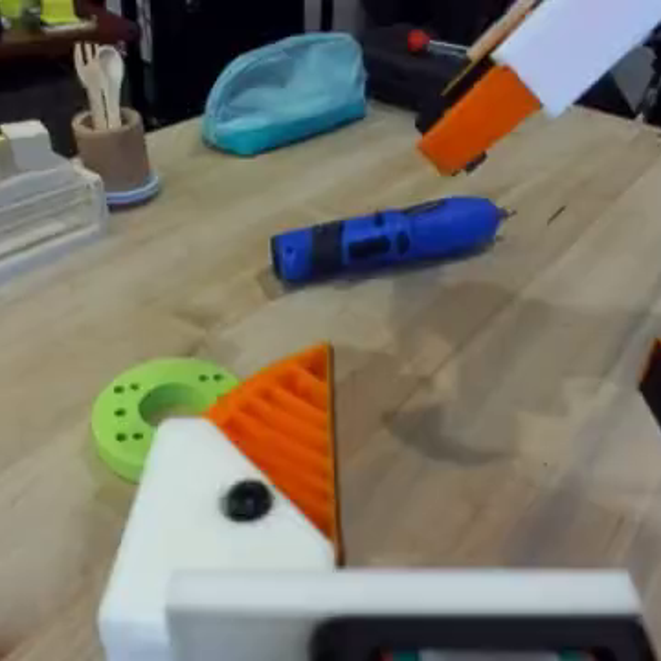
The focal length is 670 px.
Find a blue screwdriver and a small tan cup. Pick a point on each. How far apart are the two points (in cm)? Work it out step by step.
Blue screwdriver: at (434, 230), depth ~ 53.4 cm
Small tan cup: at (111, 147), depth ~ 56.9 cm
Gap across the image ~ 28.0 cm
Depth gap = 56.9 - 53.4 = 3.5 cm
Total distance = sqrt(gap across the image**2 + depth gap**2) = sqrt(28.0**2 + 3.5**2) = 28.2 cm
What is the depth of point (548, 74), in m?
0.235
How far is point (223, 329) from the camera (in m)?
0.470
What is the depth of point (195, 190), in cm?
63.8
